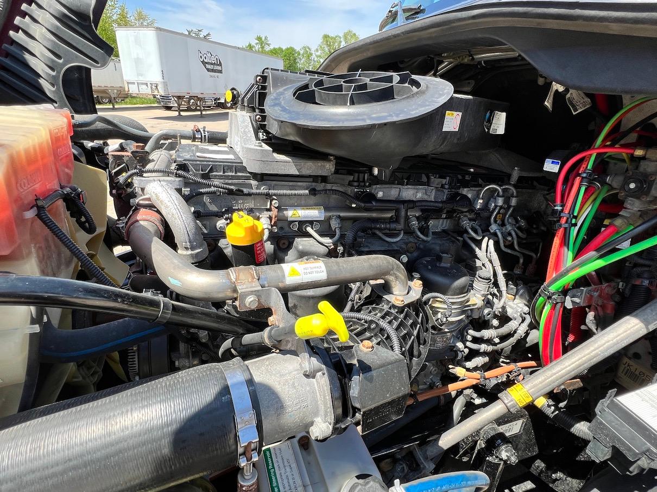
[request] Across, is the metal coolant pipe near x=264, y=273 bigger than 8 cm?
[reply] no
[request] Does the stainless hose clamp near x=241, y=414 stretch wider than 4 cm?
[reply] no
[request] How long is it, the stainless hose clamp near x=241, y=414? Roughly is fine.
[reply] 12 cm end to end.
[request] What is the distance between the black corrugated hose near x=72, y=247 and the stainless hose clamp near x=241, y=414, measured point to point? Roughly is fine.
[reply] Around 34 cm.
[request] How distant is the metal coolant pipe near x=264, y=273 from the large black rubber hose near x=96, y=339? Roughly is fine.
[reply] 25 cm
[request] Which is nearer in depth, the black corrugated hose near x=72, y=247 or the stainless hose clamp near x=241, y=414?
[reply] The stainless hose clamp, by the look of it.
